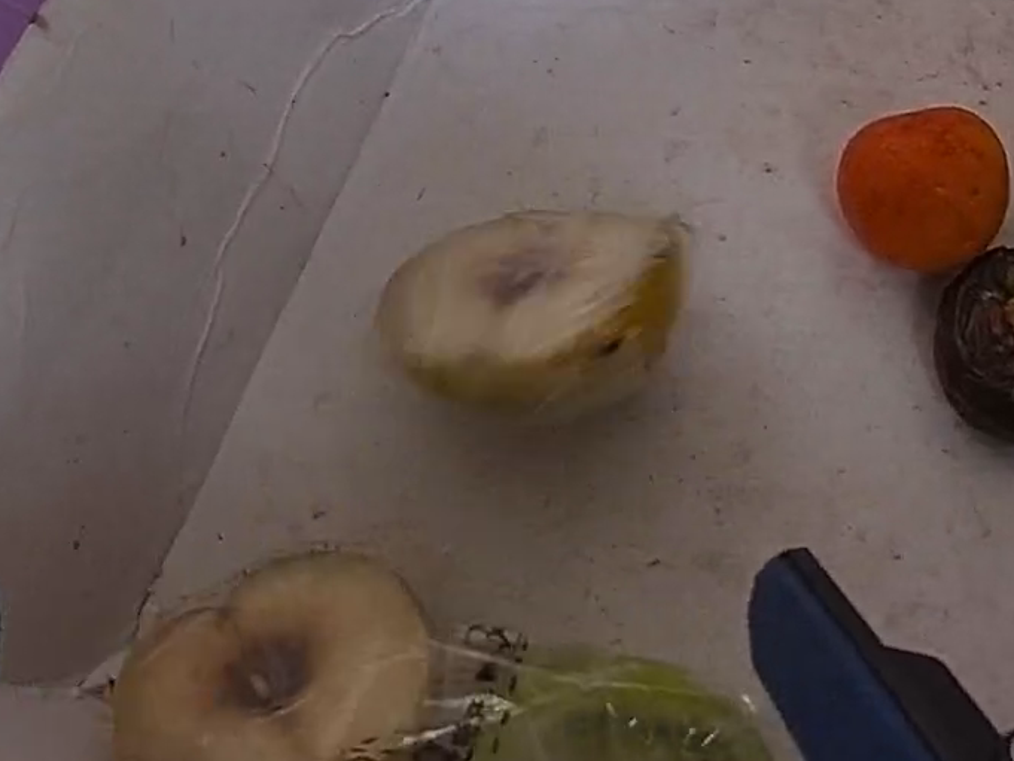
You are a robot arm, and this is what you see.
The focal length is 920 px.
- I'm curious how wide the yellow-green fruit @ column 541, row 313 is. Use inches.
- Roughly 2.3 inches.
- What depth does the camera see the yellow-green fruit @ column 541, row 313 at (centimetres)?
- Roughly 16.4 centimetres.
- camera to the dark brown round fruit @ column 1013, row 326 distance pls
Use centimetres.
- Roughly 14.6 centimetres.
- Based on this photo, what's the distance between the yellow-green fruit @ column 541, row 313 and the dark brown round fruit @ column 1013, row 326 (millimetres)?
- Roughly 94 millimetres.
